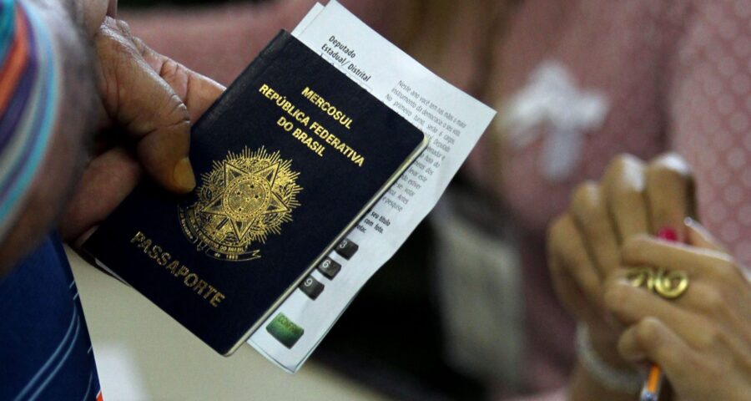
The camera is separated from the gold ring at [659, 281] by 0.61 m.
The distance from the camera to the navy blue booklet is 0.48 m.
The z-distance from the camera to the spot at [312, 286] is 0.47 m.
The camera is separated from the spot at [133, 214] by 0.48 m.
